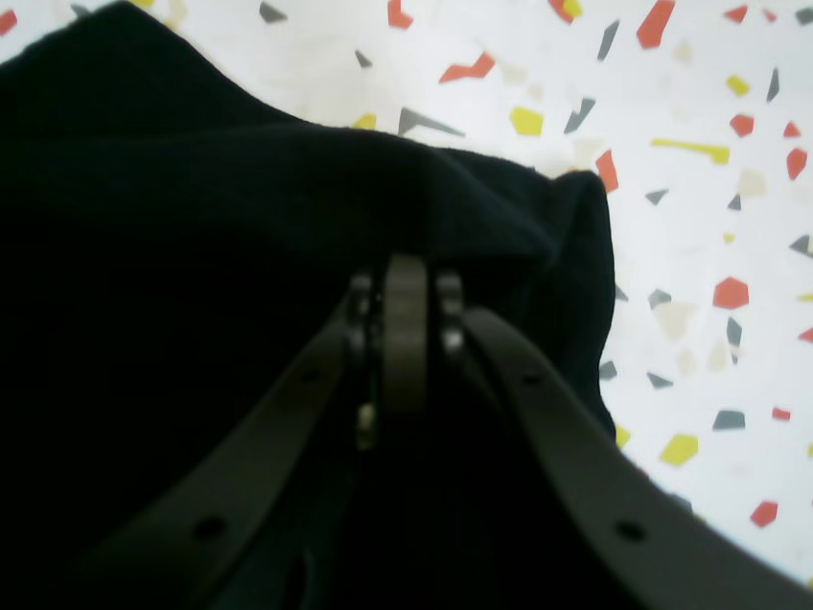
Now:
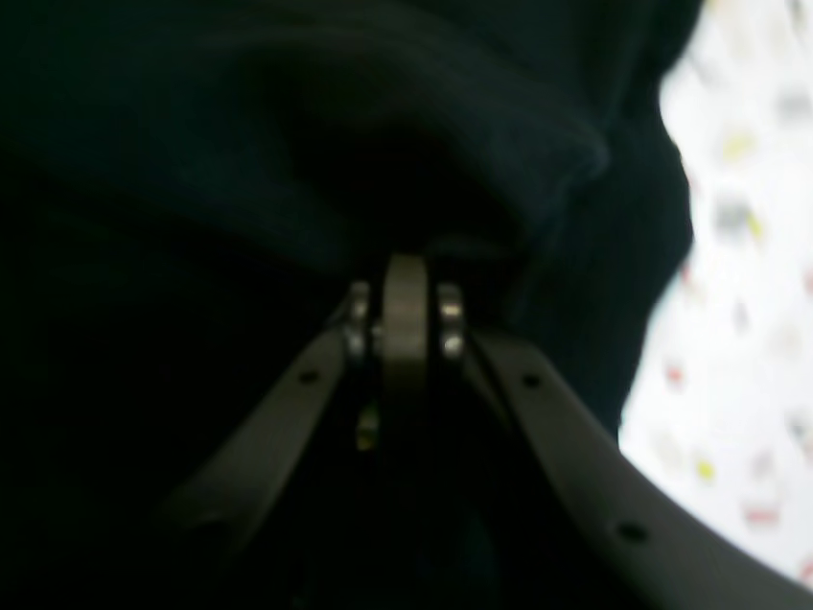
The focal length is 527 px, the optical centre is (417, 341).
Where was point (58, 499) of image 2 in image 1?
out of view
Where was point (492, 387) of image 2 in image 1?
on the gripper
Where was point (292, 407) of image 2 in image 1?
on the gripper
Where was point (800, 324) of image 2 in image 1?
out of view
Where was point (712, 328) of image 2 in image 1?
out of view
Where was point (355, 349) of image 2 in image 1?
on the gripper
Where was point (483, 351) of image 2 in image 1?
on the gripper
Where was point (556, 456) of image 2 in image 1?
on the gripper
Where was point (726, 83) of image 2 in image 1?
[667, 411]
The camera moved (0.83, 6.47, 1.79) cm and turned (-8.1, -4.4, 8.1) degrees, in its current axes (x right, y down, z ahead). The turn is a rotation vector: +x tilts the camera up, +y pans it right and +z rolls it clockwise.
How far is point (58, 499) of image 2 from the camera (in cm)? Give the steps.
In image 1: out of view, so can't triangulate
Depth by eye ~ 14.6 cm
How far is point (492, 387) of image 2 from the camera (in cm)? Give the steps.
In image 1: it moves with the camera, so can't triangulate
Depth by eye ~ 8.7 cm
